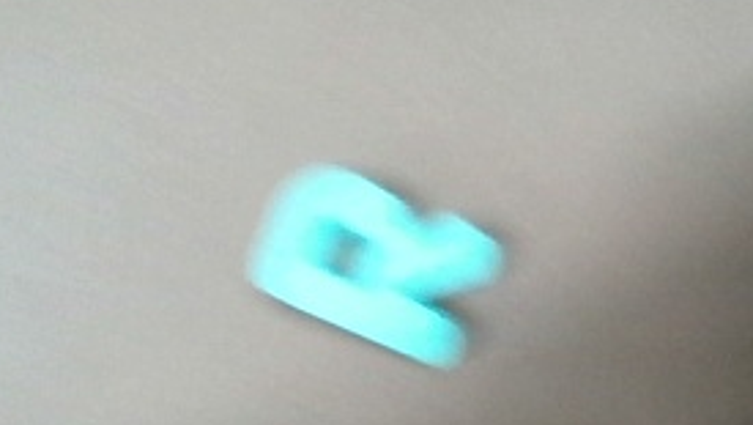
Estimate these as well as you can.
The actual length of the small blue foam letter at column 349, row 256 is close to 36 millimeters.
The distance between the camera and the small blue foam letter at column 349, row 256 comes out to 188 millimeters.
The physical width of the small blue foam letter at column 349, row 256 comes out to 24 millimeters.
